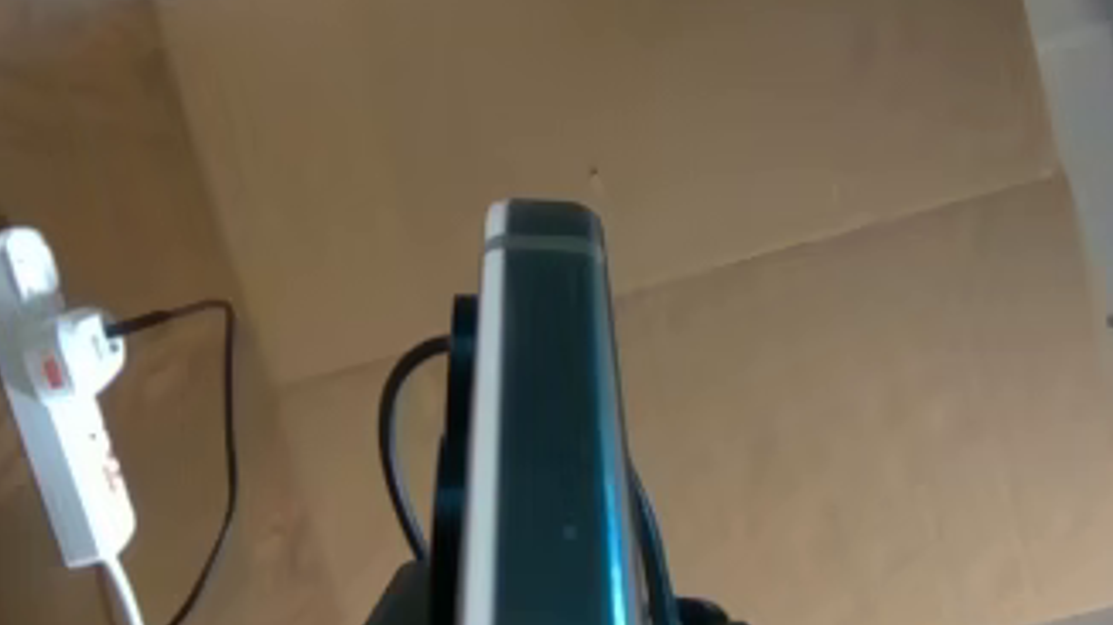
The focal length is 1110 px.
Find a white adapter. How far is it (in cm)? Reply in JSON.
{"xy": [52, 350], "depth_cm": 63.0}
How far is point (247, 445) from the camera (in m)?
0.978
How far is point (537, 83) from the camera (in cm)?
102.6
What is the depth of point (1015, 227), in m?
0.989
